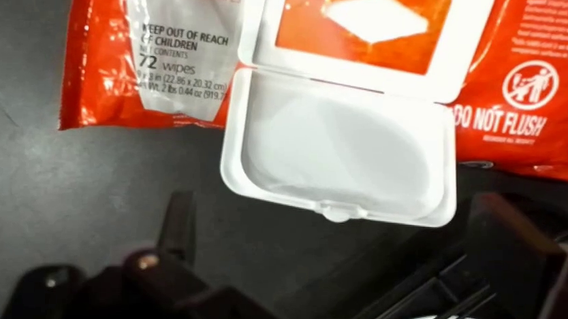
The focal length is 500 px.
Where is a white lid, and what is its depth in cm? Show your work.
Location: (339, 149)
Endpoints: (242, 61), (451, 99)
Span in the image = √((451 − 242)² + (99 − 61)²) = 212 px
Actual span ≈ 10.4 cm
Distance = focal length × actual span / span in the image = 500 × 10.4 / 212 = 24.5 cm
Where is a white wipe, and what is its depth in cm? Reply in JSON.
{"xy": [369, 15], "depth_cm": 23.2}
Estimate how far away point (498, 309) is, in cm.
26.3
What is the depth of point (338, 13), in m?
0.23
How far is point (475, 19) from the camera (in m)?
0.23
